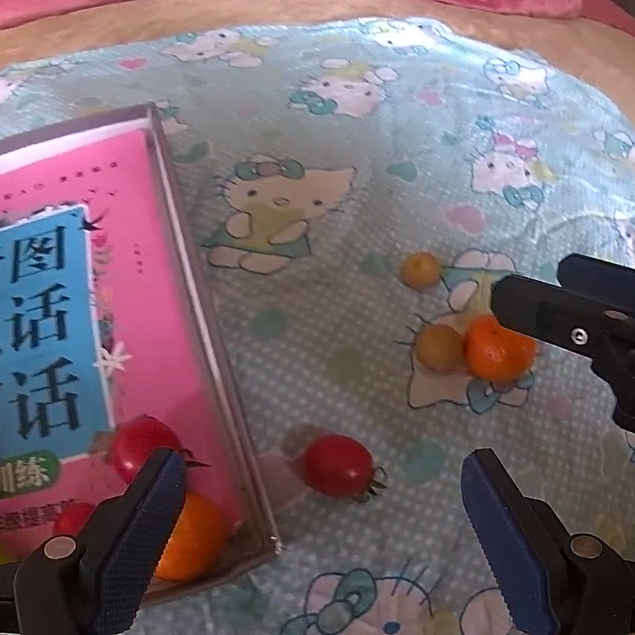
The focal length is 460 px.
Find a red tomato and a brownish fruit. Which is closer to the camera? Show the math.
Red tomato: pixel (338, 466), depth ≈ 19.5 cm
Brownish fruit: pixel (439, 347), depth ≈ 24.1 cm
Depths: 19.5 < 24.1
Closer: red tomato
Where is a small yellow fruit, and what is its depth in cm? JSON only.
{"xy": [420, 271], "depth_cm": 27.1}
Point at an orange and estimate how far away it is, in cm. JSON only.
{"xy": [498, 348], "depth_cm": 23.6}
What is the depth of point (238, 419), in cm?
18.0
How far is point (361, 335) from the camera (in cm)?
25.0
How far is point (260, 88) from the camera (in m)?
0.371
